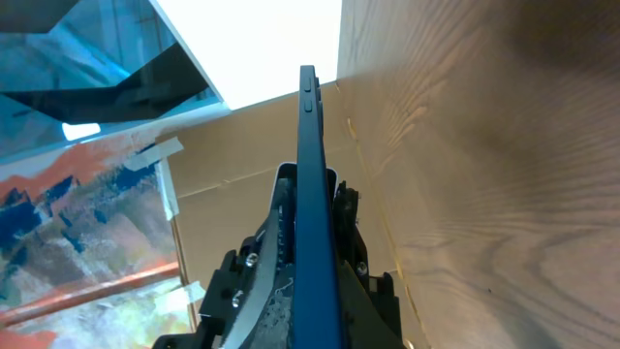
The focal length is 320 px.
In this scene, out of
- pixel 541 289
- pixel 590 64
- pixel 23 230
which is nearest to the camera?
pixel 590 64

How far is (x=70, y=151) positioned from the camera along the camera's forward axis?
92.4 centimetres

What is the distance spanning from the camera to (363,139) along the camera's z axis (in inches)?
33.04

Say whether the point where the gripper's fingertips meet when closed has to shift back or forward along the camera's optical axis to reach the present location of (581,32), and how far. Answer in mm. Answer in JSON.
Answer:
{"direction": "forward", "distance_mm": 94}

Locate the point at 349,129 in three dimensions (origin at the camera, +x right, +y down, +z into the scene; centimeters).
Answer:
(12.8, -13.2, 95.1)

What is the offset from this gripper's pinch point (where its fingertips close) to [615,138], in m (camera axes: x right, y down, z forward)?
(0.186, -0.056, 0.092)

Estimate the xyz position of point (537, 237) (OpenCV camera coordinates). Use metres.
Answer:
(0.207, 0.058, 0.280)

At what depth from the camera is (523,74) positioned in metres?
0.24

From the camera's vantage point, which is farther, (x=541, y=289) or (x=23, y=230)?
(x=23, y=230)

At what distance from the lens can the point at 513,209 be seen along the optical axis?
0.990 feet

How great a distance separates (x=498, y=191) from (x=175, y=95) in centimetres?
89.2

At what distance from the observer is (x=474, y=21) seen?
27.9cm

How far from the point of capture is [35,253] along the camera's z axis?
86.3 cm

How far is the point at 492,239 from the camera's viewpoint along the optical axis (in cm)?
35.4

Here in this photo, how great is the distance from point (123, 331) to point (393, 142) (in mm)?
857

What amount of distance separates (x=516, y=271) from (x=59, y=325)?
1.07m

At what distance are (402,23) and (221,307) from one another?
0.41 m

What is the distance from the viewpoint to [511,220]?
31.0 centimetres

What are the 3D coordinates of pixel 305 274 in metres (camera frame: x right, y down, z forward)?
(0.000, 0.024, 0.073)

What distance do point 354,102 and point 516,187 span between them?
23.11 inches

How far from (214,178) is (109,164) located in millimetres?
314

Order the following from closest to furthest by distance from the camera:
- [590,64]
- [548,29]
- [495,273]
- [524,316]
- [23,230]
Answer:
[590,64], [548,29], [524,316], [495,273], [23,230]

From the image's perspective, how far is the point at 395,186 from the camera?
67.9 centimetres

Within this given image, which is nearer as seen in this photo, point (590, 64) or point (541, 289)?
point (590, 64)

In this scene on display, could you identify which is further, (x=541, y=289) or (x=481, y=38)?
(x=541, y=289)

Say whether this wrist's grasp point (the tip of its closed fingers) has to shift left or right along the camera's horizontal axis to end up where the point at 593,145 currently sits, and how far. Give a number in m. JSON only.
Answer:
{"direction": "right", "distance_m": 0.186}

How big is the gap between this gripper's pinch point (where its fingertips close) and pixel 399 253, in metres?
0.78
